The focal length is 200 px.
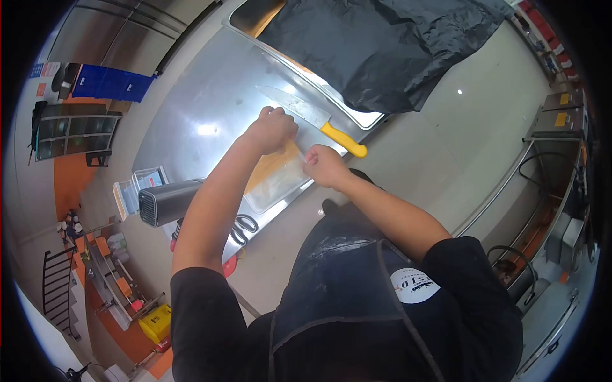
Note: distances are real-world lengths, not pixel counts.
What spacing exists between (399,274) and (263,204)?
1.249ft

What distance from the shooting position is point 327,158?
399mm

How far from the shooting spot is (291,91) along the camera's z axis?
0.499 metres

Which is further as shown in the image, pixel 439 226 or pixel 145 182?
pixel 145 182

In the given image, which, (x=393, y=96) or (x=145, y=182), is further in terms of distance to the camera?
(x=145, y=182)

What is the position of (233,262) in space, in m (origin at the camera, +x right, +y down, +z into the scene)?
(-0.481, 0.427, 1.199)

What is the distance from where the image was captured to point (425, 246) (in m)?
0.308

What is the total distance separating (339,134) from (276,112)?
6.93 inches

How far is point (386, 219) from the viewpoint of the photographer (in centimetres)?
34.3

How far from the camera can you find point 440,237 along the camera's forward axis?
11.70 inches

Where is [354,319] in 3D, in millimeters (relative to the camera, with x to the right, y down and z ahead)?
(51, 130, 177)

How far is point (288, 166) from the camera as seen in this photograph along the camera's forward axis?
19.03 inches

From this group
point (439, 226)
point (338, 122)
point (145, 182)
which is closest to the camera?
point (439, 226)

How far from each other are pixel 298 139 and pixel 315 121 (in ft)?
0.265

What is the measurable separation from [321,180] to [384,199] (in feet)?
0.423

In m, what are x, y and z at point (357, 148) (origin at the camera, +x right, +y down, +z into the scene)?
(0.130, -0.125, 0.479)

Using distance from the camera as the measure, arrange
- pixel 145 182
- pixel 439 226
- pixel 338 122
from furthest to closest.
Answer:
pixel 145 182 > pixel 338 122 > pixel 439 226

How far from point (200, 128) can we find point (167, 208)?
0.959ft

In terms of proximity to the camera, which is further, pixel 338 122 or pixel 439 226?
pixel 338 122

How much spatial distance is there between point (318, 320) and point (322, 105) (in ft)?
1.615

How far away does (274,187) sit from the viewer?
501mm

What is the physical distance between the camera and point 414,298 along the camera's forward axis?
0.187 meters

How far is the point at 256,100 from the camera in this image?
530 mm
